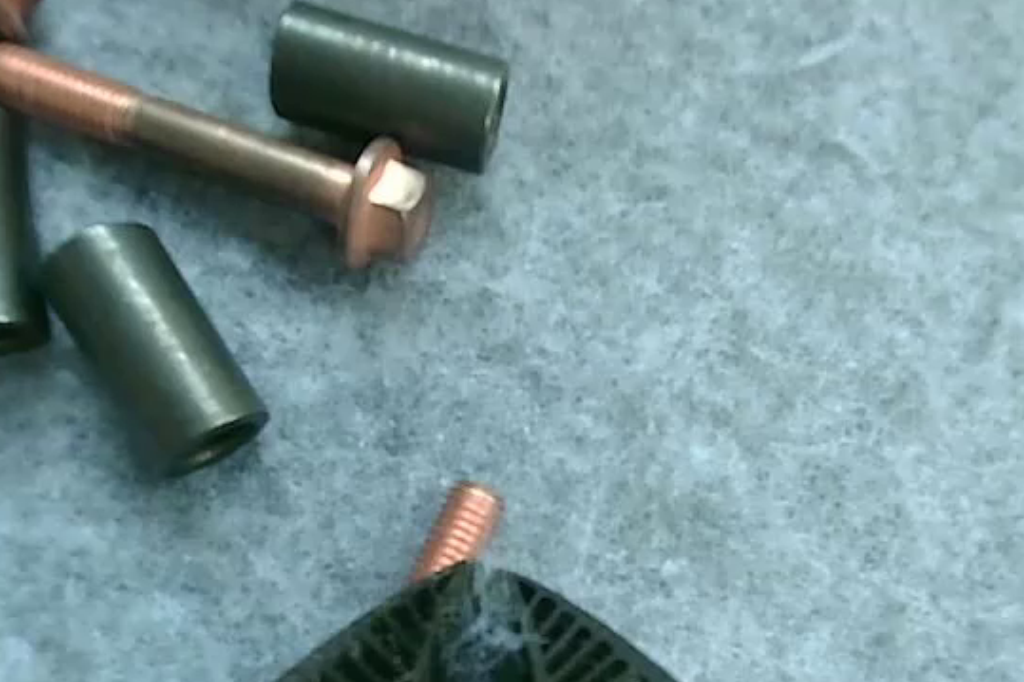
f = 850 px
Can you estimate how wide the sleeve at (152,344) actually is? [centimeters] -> 1.7 centimeters
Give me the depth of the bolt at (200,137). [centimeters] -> 12.9 centimeters
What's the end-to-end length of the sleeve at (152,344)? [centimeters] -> 3.7 centimeters
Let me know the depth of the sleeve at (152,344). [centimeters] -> 11.9 centimeters
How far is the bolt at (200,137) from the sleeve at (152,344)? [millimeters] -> 33 millimeters
